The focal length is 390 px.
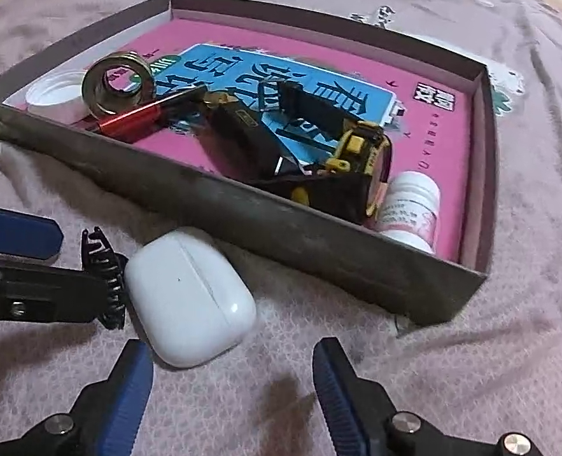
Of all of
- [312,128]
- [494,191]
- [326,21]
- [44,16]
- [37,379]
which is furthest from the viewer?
[44,16]

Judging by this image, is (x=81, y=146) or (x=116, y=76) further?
(x=116, y=76)

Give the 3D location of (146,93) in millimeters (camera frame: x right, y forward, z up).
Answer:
(-75, 207, 79)

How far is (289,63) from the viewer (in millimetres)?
281

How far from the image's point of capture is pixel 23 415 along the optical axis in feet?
0.359

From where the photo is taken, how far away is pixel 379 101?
256 millimetres

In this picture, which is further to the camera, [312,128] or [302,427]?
[312,128]

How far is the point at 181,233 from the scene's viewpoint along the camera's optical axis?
0.164 m

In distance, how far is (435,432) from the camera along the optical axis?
7.2cm

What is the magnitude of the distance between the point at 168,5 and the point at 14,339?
344mm

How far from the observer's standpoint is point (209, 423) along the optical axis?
0.126 meters

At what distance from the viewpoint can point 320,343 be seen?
115 mm

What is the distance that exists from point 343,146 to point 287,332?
0.076 meters

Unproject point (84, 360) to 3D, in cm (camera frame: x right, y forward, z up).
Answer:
(-7.6, 13.2, -5.2)

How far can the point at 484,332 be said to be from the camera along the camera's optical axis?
14.4 cm

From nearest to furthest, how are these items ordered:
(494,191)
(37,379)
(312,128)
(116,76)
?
1. (37,379)
2. (494,191)
3. (312,128)
4. (116,76)

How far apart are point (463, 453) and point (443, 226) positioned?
124mm

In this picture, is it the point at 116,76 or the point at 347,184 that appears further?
the point at 116,76

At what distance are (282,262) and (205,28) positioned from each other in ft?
0.880

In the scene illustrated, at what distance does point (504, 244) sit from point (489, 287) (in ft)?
0.112

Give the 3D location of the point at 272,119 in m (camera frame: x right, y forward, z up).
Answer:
(-0.004, 0.227, 0.065)

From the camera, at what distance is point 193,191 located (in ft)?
0.510

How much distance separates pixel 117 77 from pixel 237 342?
21.9 centimetres
